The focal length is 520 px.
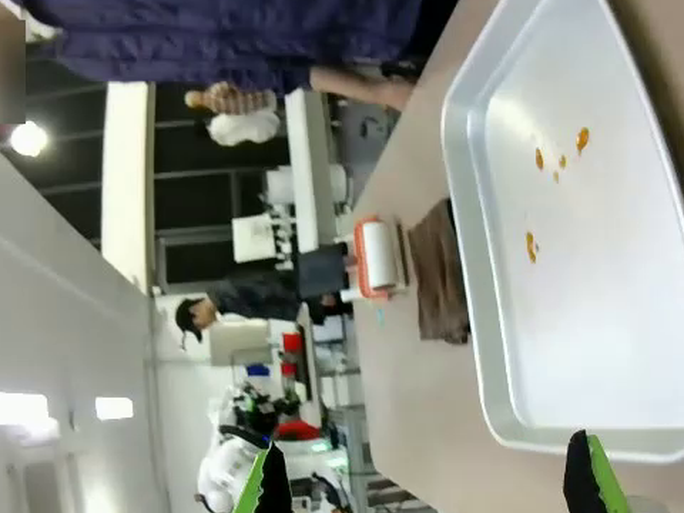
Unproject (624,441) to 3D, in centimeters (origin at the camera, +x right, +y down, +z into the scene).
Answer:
(18.4, 11.5, 28.7)

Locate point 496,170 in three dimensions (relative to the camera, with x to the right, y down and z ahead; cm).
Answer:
(14.9, -8.4, 48.4)

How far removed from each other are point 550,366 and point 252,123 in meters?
4.536

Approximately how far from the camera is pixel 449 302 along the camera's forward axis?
59.9 centimetres

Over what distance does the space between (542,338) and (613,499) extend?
0.350 metres

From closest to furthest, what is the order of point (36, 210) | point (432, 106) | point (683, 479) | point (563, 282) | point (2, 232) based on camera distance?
point (683, 479) < point (563, 282) < point (432, 106) < point (2, 232) < point (36, 210)

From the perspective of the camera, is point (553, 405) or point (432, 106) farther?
point (432, 106)

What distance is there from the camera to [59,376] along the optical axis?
3073mm

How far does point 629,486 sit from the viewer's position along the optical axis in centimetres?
29.5

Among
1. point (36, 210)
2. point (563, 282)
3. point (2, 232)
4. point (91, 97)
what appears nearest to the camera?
point (563, 282)

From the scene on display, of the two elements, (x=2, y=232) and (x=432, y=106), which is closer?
(x=432, y=106)

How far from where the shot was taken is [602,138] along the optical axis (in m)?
0.321

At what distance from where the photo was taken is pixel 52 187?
16.689 ft

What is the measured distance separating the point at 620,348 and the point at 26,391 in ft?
10.369

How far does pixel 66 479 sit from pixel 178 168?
3.971m

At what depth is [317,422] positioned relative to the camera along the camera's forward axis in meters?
2.390

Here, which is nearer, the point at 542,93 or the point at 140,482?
the point at 542,93

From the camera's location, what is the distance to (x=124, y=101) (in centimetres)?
551.8

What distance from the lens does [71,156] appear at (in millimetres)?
5195

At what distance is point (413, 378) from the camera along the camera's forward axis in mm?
805

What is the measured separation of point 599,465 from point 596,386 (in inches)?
10.82

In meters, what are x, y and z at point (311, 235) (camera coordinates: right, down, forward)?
(-0.129, -0.089, 2.191)

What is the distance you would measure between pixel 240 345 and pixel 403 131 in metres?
4.780
